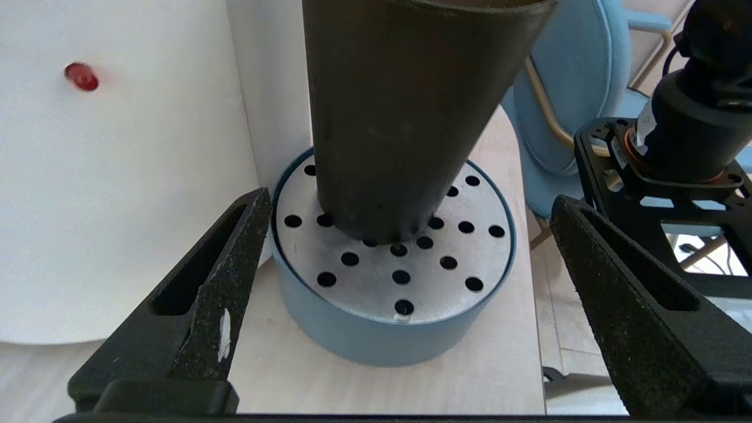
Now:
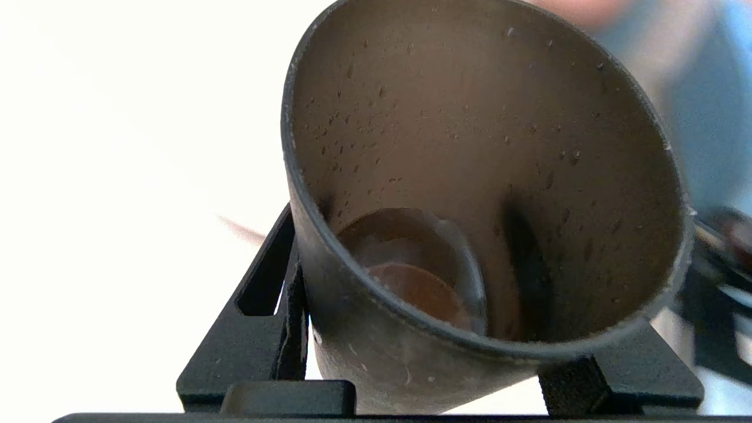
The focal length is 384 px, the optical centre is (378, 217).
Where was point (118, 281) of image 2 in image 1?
out of view
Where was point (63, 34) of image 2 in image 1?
out of view
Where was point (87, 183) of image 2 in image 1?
out of view
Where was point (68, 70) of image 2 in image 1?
out of view
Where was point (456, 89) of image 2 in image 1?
out of view
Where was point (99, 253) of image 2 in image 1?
out of view
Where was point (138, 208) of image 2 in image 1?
out of view
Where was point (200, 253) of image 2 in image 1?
out of view
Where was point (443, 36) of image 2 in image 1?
out of view
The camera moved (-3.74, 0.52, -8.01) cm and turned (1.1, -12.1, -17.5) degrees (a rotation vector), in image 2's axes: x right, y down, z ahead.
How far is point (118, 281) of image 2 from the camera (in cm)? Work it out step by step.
Match in image 1: out of view, so can't triangulate
Depth ≈ 27.2 cm
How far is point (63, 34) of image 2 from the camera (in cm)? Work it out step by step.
Match in image 1: out of view, so can't triangulate
Depth ≈ 45.6 cm
